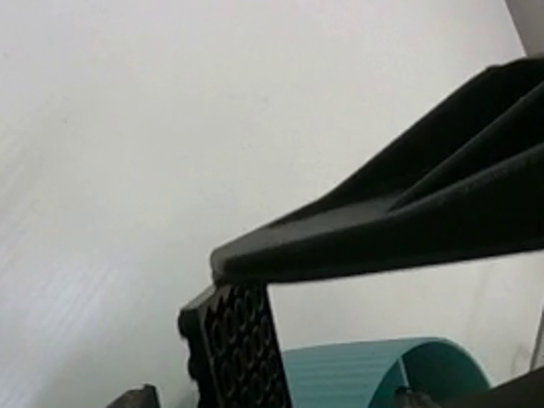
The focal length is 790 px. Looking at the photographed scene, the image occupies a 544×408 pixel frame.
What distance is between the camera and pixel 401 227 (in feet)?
0.438

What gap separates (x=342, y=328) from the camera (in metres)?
0.420

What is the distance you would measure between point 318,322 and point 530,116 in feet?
0.864

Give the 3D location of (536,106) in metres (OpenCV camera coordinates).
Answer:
(0.051, -0.019, 0.152)

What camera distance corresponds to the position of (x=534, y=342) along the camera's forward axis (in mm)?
637

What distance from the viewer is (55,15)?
12.07 inches

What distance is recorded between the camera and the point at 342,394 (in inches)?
10.45

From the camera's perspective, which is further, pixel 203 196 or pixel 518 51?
pixel 518 51

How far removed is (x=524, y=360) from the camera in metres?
0.615

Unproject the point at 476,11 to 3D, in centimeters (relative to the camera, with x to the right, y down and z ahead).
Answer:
(16.0, -14.9, 63.4)

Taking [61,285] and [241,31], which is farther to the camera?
[241,31]

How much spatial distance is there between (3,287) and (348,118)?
9.65 inches

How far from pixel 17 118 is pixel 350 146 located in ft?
0.710

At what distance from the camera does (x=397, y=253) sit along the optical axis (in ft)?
0.442

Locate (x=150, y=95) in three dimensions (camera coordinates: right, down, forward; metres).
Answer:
(-0.050, -0.044, 0.337)

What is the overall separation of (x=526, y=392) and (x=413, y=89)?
0.373m

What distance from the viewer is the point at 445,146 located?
6.60 inches

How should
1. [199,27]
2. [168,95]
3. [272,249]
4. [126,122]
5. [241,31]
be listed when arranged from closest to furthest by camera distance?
1. [272,249]
2. [126,122]
3. [168,95]
4. [199,27]
5. [241,31]

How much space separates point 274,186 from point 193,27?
0.083 metres

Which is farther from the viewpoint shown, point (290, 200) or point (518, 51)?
point (518, 51)

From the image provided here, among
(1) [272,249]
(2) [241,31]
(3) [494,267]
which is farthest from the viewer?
(3) [494,267]

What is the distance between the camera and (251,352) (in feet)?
0.515

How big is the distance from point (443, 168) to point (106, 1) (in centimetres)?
21.7
